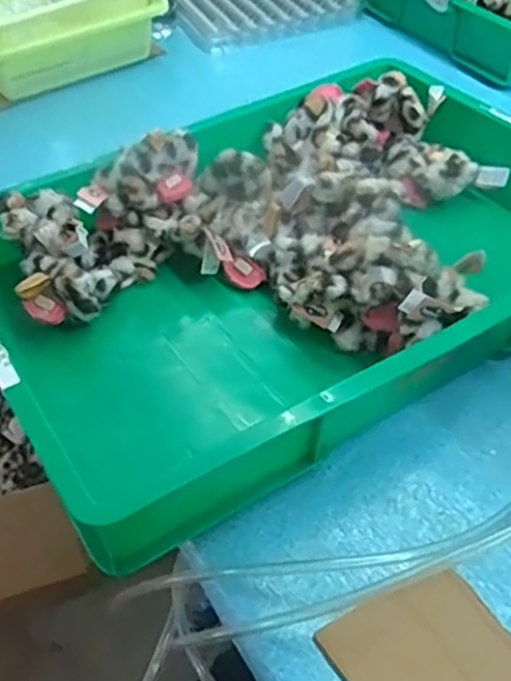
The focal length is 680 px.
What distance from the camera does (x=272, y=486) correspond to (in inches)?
19.23

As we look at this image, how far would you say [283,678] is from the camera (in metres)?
0.409

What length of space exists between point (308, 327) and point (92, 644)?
80.6 centimetres

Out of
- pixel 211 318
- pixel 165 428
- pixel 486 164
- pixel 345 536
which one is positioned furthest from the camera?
pixel 486 164

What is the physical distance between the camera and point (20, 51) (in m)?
0.864

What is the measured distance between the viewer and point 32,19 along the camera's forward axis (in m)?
0.850

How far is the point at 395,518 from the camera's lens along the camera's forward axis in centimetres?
48.5

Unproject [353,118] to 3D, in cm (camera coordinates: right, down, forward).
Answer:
(10.0, -22.9, 71.9)

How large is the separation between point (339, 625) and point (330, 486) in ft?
0.335

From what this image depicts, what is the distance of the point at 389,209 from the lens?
601mm

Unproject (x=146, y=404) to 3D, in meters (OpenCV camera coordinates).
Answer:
(-0.090, 0.053, 0.556)

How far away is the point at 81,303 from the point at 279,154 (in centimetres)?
28.8

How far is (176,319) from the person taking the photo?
615 millimetres

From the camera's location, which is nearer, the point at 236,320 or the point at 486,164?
the point at 236,320

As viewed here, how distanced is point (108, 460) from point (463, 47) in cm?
77.3

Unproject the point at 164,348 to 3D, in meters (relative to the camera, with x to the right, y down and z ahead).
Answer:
(-0.080, 0.007, 0.592)

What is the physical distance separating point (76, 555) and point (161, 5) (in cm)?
78.1

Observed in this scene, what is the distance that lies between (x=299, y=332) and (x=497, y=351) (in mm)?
165

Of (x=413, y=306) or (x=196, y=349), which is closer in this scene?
(x=413, y=306)

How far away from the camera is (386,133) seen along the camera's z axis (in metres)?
0.768

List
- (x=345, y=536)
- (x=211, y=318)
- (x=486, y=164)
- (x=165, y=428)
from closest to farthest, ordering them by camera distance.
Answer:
(x=345, y=536)
(x=165, y=428)
(x=211, y=318)
(x=486, y=164)

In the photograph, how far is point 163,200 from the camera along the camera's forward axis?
0.631m

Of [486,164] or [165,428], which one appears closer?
[165,428]
